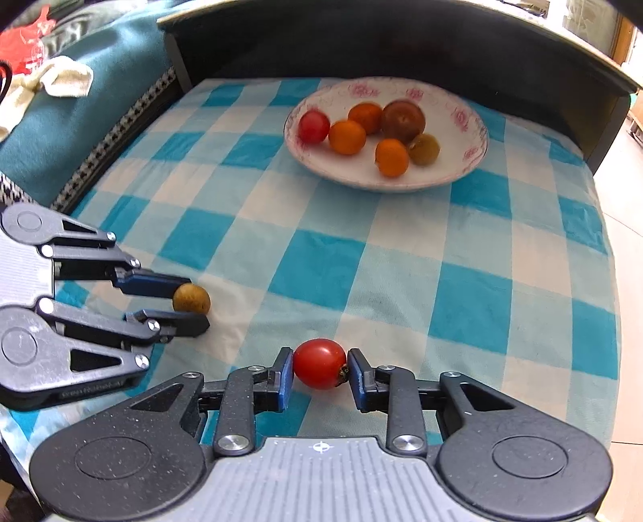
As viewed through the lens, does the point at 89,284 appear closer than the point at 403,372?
No

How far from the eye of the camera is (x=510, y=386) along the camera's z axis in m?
0.149

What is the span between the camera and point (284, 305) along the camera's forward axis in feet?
0.645

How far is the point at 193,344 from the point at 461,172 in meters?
0.226

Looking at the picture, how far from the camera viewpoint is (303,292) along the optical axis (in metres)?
0.199

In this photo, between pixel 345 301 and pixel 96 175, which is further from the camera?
pixel 96 175

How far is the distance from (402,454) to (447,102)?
309 mm

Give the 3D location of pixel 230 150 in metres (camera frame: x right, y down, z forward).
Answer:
(-0.096, -0.141, 0.283)

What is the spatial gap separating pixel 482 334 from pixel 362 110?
213mm

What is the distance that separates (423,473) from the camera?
0.046 metres

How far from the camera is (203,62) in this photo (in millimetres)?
341

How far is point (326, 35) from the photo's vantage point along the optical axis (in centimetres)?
25.9

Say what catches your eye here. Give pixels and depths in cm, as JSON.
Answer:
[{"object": "red tomato", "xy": [320, 363], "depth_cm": 13.3}]

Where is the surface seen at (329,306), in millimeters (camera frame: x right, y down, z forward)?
(5, 15, 192)

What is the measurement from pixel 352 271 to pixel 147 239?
0.188 meters

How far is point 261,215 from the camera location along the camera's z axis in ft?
0.776

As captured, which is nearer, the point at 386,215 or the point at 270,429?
the point at 270,429

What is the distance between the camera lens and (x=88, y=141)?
274mm
